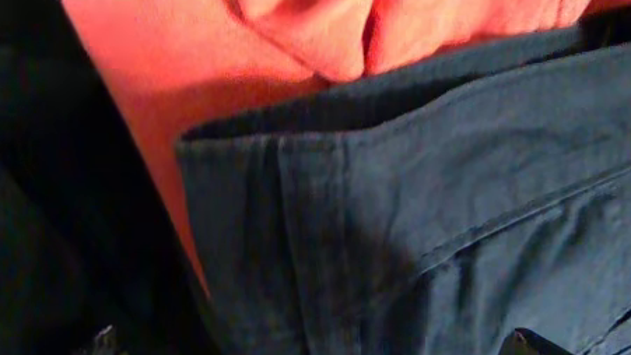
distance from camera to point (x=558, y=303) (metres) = 0.133
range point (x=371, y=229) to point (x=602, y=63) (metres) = 0.094
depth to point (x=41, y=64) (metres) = 0.092
